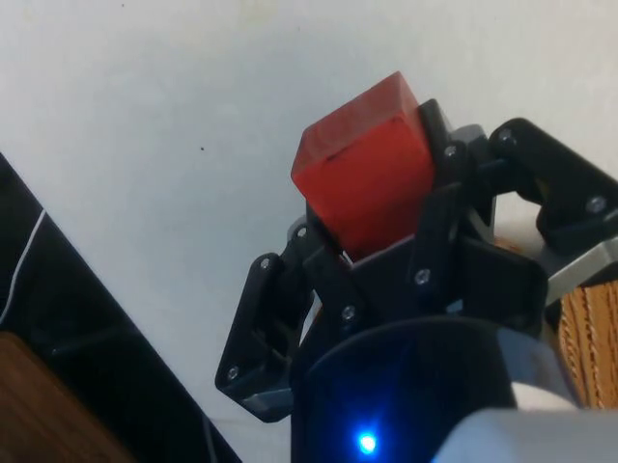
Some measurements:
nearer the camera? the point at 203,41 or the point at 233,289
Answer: Going with the point at 203,41.
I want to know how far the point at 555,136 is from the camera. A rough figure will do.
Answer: Around 16 inches.
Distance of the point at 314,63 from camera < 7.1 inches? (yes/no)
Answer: no
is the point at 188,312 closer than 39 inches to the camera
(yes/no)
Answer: yes
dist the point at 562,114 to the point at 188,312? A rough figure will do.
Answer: I get 15 inches.
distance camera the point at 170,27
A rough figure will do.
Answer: The point at 170,27 sits about 16 inches away.
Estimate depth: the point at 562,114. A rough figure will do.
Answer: It's about 16 inches away.
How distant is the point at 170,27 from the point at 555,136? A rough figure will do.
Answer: They're about 11 inches apart.
